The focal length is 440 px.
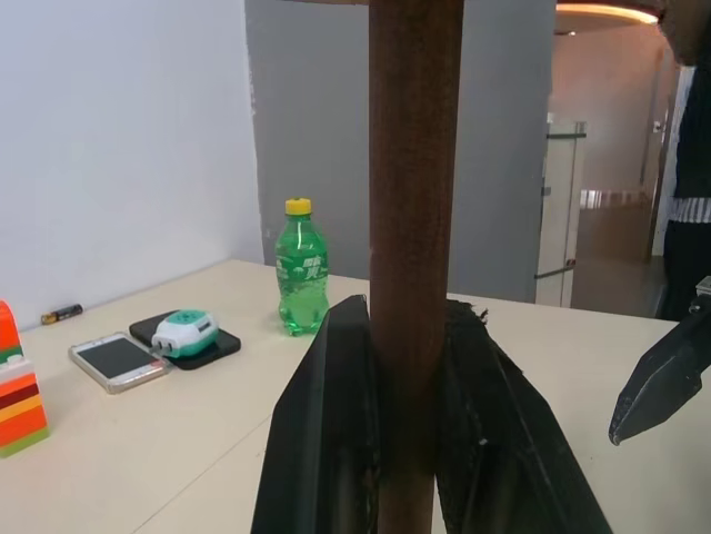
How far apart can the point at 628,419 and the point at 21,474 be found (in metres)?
0.39

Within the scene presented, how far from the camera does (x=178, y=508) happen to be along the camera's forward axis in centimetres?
28.6

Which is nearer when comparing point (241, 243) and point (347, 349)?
point (347, 349)

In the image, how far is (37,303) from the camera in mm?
597

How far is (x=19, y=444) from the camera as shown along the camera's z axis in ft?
1.12

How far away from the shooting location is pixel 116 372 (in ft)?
1.47

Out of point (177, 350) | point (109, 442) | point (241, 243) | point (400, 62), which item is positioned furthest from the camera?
point (241, 243)

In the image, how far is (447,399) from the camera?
0.225 ft

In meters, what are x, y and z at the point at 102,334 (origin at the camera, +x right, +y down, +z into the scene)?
(-0.321, 0.082, 0.565)

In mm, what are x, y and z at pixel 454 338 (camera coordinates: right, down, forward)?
(17, 11, 72)

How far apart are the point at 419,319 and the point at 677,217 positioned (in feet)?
3.24

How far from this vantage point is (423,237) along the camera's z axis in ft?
0.21

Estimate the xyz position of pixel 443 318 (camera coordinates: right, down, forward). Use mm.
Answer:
(14, 8, 71)

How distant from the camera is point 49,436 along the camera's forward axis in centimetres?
35.9

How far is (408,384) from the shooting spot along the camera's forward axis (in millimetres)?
71

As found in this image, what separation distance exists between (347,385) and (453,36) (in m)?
0.05

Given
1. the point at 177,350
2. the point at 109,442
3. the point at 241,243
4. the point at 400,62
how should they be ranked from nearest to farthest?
the point at 400,62 < the point at 109,442 < the point at 177,350 < the point at 241,243

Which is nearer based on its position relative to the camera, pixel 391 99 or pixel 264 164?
pixel 391 99

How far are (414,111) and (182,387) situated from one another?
1.421ft

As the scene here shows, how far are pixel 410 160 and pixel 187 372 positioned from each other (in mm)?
455

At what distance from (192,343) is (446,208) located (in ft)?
1.46

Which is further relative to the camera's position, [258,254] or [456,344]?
[258,254]

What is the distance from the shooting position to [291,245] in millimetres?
505
